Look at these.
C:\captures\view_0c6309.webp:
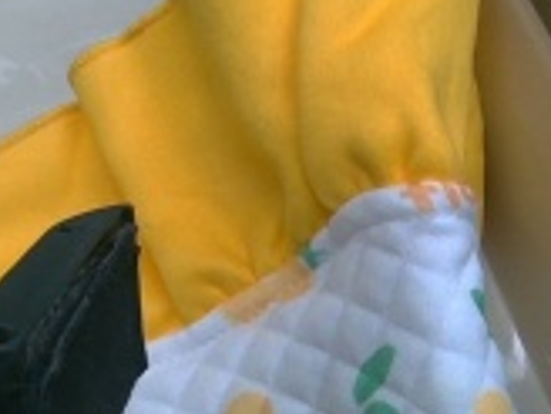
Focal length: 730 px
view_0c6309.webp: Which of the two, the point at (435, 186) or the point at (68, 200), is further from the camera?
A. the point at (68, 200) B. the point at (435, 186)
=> A
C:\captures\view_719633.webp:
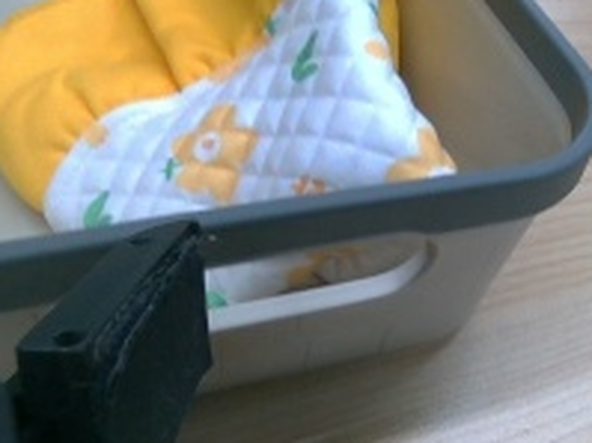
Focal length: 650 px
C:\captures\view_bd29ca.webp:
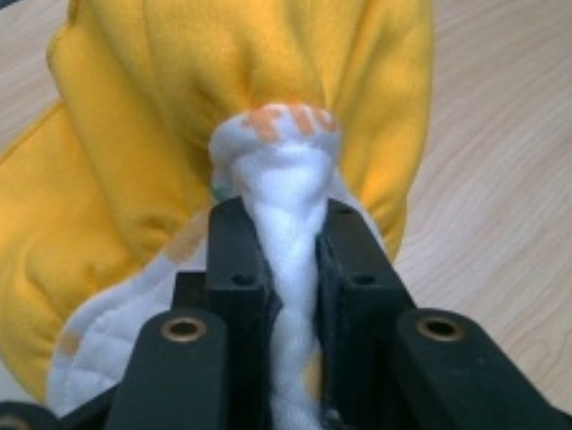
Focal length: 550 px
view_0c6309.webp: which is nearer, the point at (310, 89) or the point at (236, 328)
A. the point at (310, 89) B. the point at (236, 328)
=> A
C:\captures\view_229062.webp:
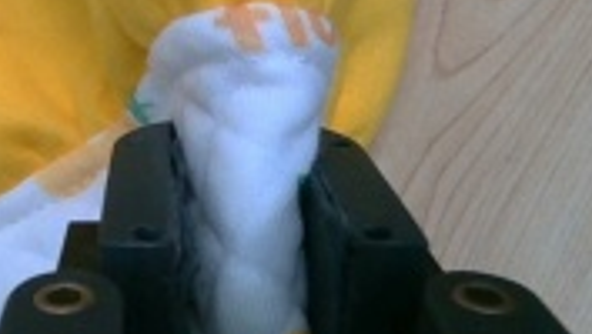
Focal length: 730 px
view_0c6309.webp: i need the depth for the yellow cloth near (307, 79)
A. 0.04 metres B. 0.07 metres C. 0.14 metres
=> C
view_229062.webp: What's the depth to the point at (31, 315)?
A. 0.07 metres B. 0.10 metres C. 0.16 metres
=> A
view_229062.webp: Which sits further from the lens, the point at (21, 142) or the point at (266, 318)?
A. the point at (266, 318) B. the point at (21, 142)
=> B
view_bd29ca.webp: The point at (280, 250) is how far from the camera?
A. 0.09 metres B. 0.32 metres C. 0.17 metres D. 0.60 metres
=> A
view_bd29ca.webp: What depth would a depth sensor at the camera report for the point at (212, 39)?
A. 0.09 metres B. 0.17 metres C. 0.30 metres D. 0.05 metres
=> A
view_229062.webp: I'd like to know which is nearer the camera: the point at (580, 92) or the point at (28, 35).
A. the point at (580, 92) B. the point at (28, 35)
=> B
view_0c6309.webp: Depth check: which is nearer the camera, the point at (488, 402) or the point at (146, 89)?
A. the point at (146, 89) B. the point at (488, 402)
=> B
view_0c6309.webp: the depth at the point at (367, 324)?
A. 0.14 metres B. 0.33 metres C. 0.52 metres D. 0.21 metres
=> A
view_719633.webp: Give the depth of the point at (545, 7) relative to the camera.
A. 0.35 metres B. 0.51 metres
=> A
